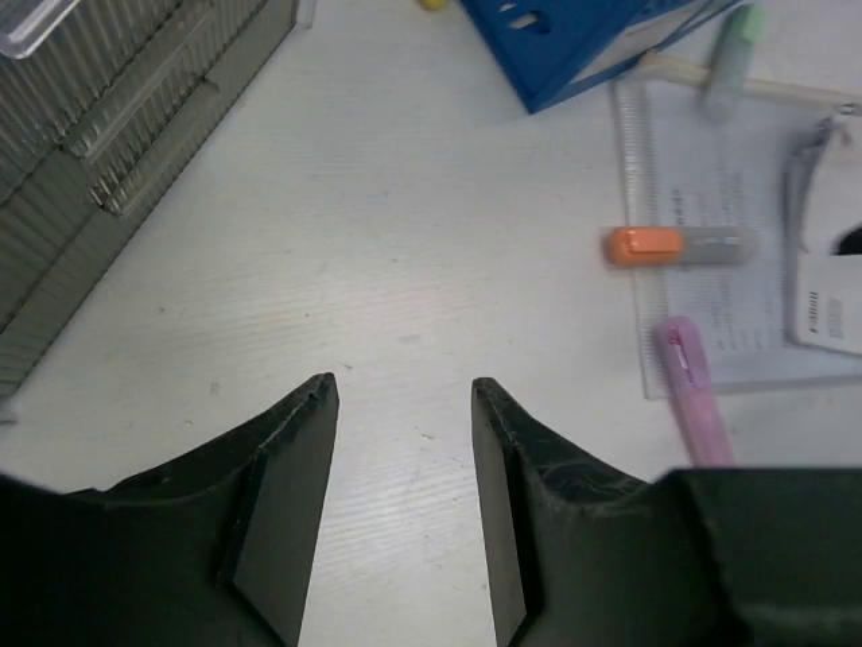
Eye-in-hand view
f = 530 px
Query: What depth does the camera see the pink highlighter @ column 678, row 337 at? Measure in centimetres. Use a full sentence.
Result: The pink highlighter @ column 678, row 337 is at a depth of 32.6 centimetres.
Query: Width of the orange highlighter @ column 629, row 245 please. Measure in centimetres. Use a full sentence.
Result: Measured across, the orange highlighter @ column 629, row 245 comes to 2.4 centimetres.
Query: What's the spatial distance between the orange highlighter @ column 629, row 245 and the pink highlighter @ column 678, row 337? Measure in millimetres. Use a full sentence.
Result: The pink highlighter @ column 678, row 337 lies at a distance from the orange highlighter @ column 629, row 245 of about 64 millimetres.
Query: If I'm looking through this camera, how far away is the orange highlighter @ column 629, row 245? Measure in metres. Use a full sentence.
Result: The camera sees the orange highlighter @ column 629, row 245 at a depth of 0.325 metres.
